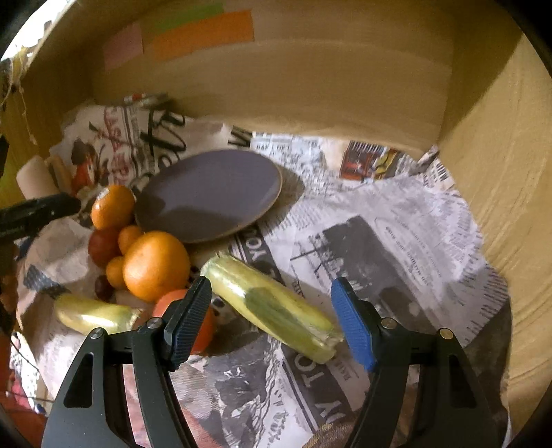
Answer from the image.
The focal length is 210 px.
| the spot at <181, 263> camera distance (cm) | 16.0 |
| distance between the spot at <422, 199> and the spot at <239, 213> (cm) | 26.9 |
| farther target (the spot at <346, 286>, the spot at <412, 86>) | spot at <412, 86> |
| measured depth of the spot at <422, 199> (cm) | 26.2 |
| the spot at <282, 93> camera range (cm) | 29.6 |
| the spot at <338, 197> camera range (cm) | 26.6 |
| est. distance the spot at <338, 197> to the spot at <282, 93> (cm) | 19.3 |
